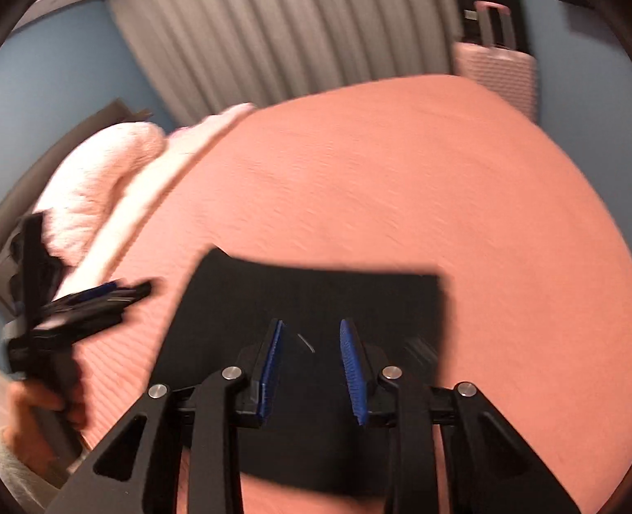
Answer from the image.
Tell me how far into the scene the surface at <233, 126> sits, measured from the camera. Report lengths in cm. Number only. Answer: 105.5
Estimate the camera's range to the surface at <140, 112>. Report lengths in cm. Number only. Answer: 134.5
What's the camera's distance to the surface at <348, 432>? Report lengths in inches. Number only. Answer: 6.7
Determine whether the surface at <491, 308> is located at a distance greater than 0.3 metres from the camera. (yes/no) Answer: no
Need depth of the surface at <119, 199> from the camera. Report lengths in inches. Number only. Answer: 33.0
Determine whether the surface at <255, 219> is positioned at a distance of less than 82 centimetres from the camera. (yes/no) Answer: yes
